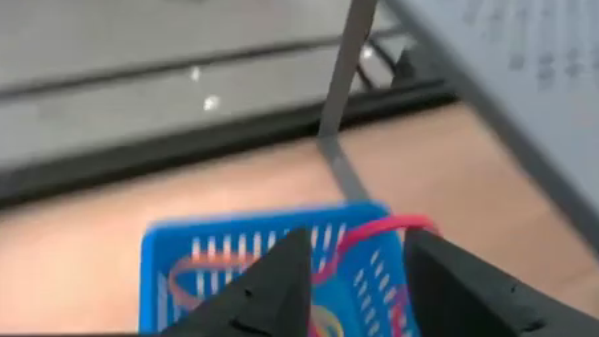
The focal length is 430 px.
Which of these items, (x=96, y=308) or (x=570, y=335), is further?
(x=96, y=308)

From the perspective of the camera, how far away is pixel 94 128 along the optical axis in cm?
137.4

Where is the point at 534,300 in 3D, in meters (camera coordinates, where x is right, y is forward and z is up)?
(0.037, 0.065, -0.021)

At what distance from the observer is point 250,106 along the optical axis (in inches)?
59.32

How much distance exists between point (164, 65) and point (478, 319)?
1665 millimetres

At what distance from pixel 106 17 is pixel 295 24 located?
76.1 centimetres

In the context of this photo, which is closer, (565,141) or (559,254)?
(565,141)

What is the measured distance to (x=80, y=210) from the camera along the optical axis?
0.826 feet

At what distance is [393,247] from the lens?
19.5 cm

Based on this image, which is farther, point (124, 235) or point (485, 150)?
point (485, 150)

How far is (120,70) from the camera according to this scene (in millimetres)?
1556

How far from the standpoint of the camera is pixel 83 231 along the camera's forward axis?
0.801 feet

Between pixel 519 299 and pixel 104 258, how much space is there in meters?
0.222

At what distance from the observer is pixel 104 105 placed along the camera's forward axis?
1441 millimetres

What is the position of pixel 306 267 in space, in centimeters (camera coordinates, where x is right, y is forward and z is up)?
(0.1, 9.0, -2.1)

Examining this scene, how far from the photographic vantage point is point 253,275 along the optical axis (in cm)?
7.7

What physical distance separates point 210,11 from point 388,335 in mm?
1860
